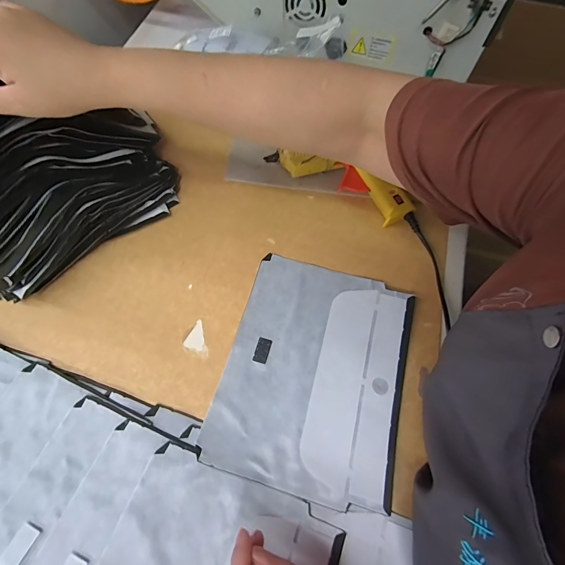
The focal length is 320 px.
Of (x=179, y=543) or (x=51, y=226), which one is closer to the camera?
(x=179, y=543)

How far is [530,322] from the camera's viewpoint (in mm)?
234

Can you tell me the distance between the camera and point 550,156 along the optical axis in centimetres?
18.4

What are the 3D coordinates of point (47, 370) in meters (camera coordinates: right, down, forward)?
(-0.262, 0.098, 0.356)

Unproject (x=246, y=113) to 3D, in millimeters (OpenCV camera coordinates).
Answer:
(-31, -147, 278)

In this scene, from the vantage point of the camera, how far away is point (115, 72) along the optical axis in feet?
0.829

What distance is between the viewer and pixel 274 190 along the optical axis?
1.527 feet

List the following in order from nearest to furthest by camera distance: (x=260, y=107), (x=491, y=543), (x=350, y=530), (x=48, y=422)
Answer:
(x=491, y=543), (x=260, y=107), (x=350, y=530), (x=48, y=422)

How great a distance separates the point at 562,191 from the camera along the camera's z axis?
0.184 meters

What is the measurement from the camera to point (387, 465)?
325 millimetres

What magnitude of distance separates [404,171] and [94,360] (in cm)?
37.9

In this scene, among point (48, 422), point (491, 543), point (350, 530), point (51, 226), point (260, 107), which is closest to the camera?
point (491, 543)

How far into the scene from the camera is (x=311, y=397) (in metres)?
0.352

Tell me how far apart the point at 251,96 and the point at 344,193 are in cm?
23.1

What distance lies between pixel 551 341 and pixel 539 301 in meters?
0.028

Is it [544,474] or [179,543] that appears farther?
[179,543]

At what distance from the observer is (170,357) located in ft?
1.210

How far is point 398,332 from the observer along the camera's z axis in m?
0.382

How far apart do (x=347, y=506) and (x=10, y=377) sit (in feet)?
1.248

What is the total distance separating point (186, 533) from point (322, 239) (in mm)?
357

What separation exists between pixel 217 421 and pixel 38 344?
0.232 metres

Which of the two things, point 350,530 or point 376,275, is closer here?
point 350,530

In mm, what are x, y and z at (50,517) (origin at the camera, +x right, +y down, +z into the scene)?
(-214, 217, 295)
